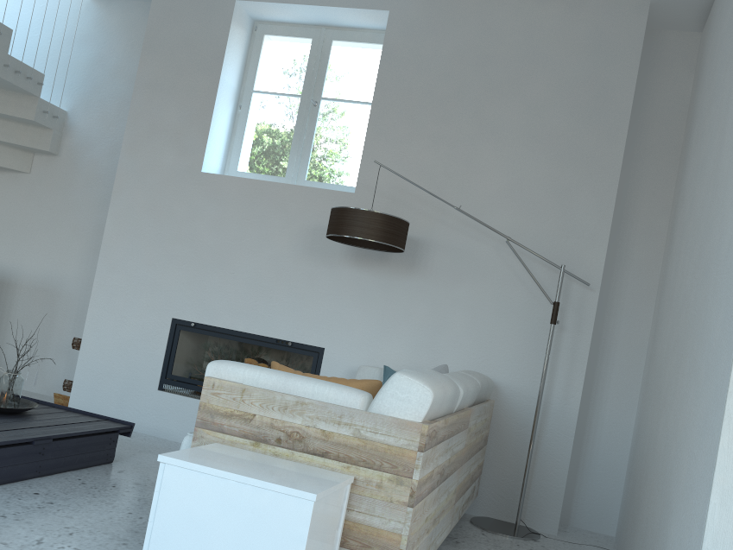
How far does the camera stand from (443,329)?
473cm

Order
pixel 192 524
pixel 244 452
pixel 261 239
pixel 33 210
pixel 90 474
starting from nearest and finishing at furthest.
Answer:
pixel 192 524 → pixel 244 452 → pixel 90 474 → pixel 261 239 → pixel 33 210

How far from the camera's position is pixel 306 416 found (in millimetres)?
2533

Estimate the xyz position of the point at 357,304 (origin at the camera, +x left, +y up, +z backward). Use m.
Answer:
(0.06, -0.19, -4.89)

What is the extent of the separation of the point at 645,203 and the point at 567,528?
2.10 meters

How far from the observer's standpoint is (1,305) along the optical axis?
6.22m

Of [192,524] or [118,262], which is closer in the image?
[192,524]

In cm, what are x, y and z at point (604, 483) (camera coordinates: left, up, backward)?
(-149, -130, -474)

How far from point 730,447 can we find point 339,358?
9.83 ft

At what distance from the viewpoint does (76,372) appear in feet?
17.6

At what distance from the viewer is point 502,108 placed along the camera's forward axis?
4.80 m

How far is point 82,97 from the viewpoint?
625 centimetres

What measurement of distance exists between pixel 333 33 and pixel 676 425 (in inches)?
146

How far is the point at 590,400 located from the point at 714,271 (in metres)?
2.24

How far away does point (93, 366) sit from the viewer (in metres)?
5.33

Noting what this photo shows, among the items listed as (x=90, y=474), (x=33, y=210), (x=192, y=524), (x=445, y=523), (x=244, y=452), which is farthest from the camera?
(x=33, y=210)

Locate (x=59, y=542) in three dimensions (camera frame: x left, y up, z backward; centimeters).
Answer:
(111, -97, -275)

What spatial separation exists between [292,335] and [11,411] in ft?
5.72

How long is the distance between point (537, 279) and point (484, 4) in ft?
5.86

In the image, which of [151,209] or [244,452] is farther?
[151,209]

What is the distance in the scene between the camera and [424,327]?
4.76m

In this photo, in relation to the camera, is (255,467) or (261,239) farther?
(261,239)

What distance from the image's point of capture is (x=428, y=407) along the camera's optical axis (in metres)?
2.48
